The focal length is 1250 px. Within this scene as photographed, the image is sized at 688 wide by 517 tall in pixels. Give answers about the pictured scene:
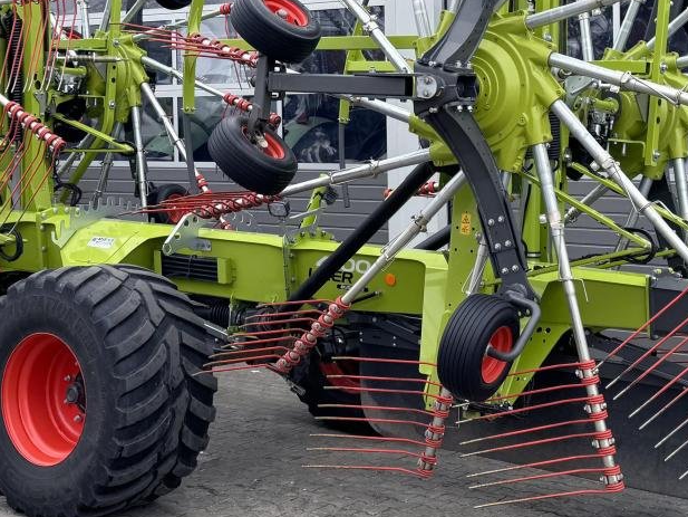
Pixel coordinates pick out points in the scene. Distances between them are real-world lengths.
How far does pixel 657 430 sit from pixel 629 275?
1.94ft

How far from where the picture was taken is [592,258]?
5.47 m

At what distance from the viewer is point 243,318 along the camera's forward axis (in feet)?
19.6

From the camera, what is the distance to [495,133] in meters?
4.68

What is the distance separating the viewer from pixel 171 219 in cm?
669

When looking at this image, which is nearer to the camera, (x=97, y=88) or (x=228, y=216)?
(x=228, y=216)

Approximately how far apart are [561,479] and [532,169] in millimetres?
1565

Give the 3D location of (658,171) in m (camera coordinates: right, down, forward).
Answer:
(1.42, -0.39, 5.61)

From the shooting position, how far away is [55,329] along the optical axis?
16.9ft

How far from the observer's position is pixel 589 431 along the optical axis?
4909 mm

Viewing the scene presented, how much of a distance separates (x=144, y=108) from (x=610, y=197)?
3.42m

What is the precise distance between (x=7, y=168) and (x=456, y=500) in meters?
2.98

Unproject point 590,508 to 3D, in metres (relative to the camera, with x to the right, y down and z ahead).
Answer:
(1.07, 1.08, 5.48)

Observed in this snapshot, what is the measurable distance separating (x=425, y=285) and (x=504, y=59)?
1.05 m

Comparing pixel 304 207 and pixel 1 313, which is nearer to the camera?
pixel 1 313

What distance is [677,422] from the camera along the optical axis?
4.74m

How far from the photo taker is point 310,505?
18.0 feet

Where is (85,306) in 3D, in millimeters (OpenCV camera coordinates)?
(-1033, 189, 5038)

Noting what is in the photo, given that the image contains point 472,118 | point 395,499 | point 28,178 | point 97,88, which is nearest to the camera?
point 472,118

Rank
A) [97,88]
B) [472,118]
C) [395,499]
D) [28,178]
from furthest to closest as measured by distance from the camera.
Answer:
[97,88] → [28,178] → [395,499] → [472,118]

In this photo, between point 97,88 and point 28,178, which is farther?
point 97,88

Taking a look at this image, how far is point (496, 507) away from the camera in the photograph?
5.50m

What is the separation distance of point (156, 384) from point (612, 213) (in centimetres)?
424
